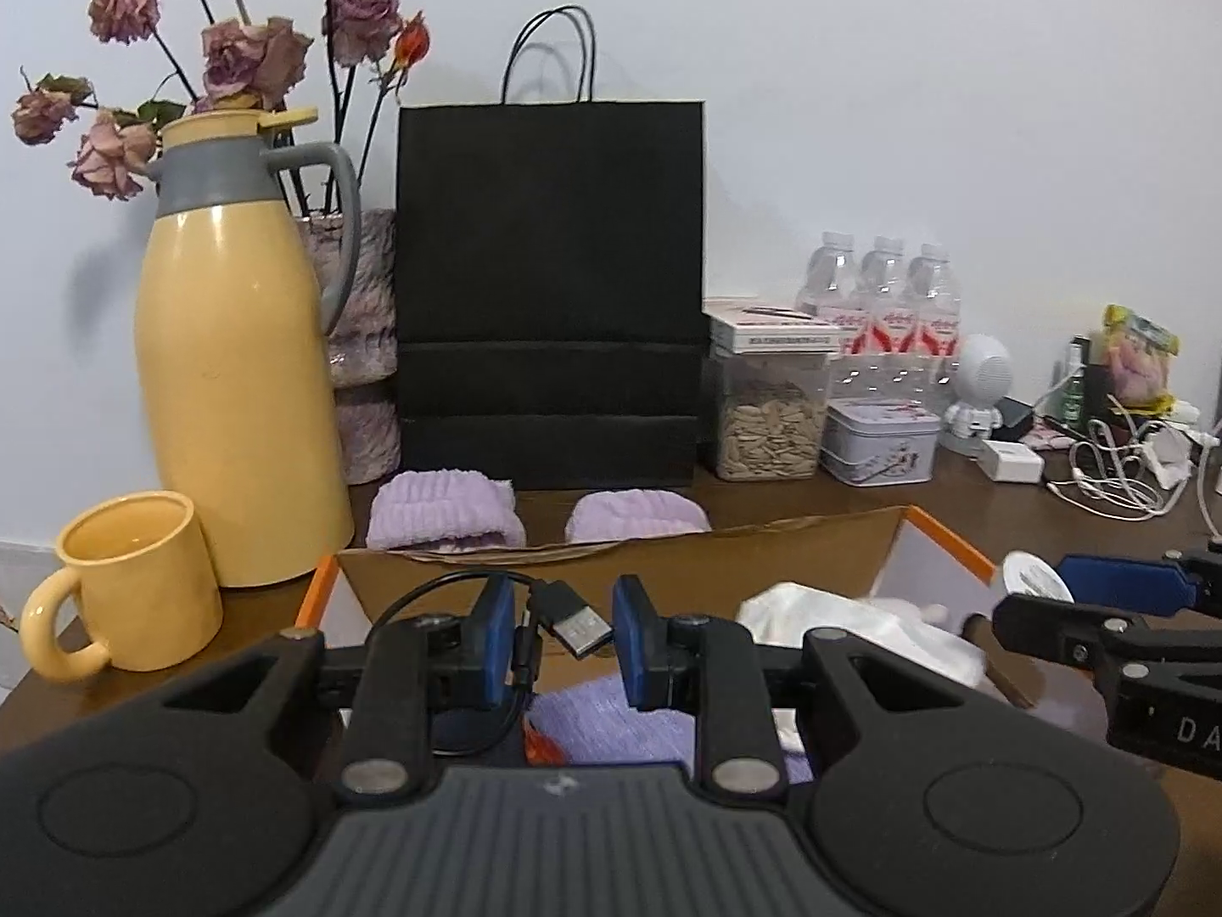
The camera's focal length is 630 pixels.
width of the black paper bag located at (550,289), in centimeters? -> 25.1 cm.
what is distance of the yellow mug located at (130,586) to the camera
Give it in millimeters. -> 277 mm.
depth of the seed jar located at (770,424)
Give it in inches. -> 20.9 in.
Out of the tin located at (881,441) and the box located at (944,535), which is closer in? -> The box.
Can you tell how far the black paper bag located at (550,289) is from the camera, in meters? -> 0.500 m.
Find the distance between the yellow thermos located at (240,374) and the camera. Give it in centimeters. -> 35.0 cm.
